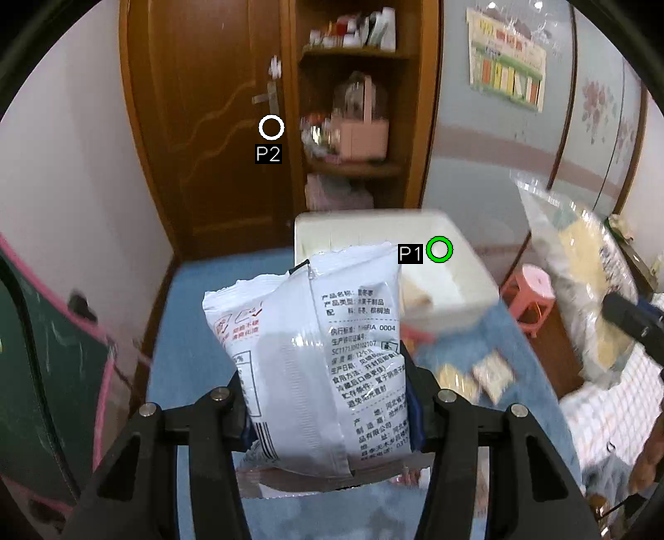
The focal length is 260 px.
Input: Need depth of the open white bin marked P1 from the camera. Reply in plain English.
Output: Roughly 52.2 centimeters from the viewpoint.
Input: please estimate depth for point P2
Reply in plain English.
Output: About 110.3 centimeters from the camera.
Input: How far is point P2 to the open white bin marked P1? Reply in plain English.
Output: Best guess: 106.2 centimeters.
